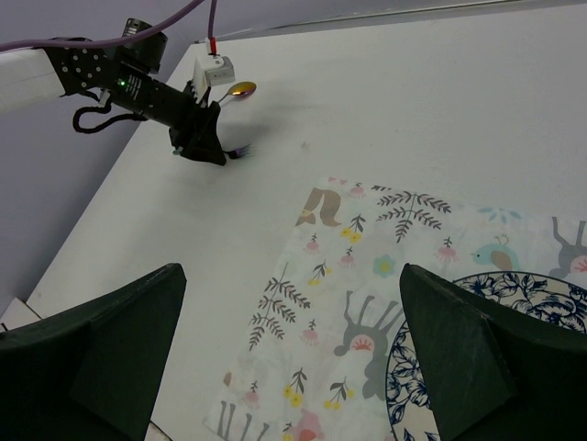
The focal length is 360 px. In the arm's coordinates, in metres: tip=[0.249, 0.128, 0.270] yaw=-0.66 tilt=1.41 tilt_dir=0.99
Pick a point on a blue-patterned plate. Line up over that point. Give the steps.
Blue-patterned plate: at (553, 300)
Where the gripper would land: (412, 364)
Gap right in the image ≈ 0.131 m
Gap up in the image ≈ 0.042 m
Image right, in the arm's axes = (cos(yaw), sin(yaw)) = (cos(-0.66), sin(-0.66)) = (0.790, -0.613)
Image up, in the arm's axes = (-sin(yaw), cos(yaw)) = (0.613, 0.790)
Move = gap right * image right + gap up * image up = 0.131 * (0.790, -0.613) + 0.042 * (0.613, 0.790) = (0.129, -0.047) m
New position = tip + move = (0.249, 0.128) + (0.129, -0.047) = (0.378, 0.081) m
Distance to move = sqrt(0.129^2 + (-0.047)^2) = 0.137 m
Already lined up (within 0.02 m)? 0.137 >= 0.02, so no
